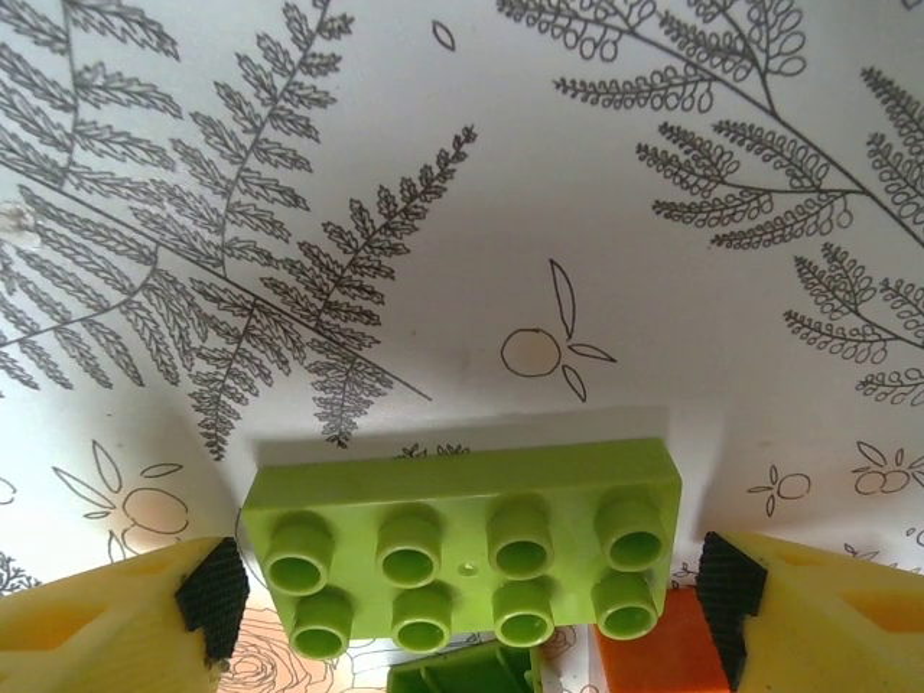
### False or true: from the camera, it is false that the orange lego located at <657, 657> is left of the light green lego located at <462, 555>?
True.

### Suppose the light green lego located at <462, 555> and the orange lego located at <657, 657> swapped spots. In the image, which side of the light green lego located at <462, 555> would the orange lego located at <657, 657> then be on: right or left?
Left.

